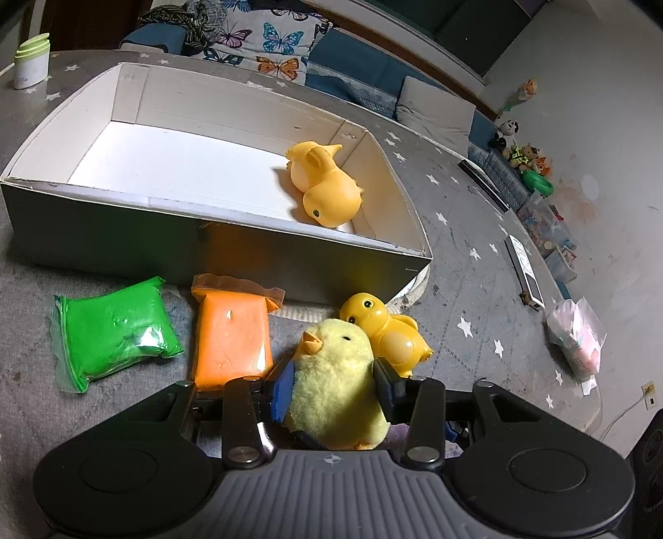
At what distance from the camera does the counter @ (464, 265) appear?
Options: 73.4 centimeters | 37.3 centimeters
37.3 centimeters
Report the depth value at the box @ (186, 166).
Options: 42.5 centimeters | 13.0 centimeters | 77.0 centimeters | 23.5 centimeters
23.5 centimeters
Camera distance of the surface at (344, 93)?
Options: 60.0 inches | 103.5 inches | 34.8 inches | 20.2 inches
60.0 inches
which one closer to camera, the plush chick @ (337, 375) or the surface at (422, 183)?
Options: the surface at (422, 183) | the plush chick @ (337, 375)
the plush chick @ (337, 375)
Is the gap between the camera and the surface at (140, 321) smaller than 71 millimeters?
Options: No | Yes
No
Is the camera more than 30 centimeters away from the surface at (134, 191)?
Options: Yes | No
No
